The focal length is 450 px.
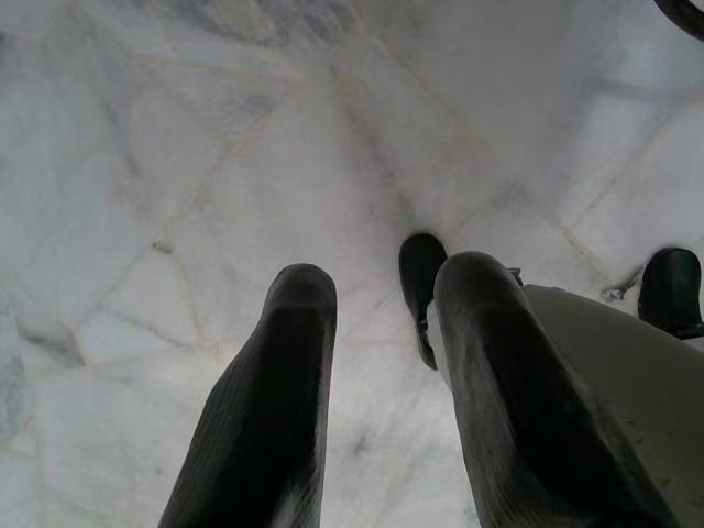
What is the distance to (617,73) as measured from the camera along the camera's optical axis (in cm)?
61.5

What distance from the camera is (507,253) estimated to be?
0.63 meters

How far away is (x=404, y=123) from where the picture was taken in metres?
0.62

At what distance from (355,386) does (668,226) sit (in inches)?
19.59

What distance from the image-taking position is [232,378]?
0.216 feet

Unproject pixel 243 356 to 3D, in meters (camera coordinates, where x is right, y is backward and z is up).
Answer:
(-0.017, -0.070, -0.015)

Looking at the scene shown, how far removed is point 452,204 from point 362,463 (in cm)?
41.4

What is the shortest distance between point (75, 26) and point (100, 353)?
490 millimetres

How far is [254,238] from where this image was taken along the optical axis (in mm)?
654

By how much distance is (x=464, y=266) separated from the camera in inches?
3.85

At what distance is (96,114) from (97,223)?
160 millimetres

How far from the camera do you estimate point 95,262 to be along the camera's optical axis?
0.68m

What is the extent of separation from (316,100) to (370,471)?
55.8 cm

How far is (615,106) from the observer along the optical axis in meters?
0.62

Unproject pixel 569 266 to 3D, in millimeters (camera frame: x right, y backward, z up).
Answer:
(304, -632, -7)

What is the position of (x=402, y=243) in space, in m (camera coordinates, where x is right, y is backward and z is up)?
(0.067, -0.639, 0.026)

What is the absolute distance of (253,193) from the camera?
2.114ft

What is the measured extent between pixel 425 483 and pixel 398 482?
4.0 centimetres
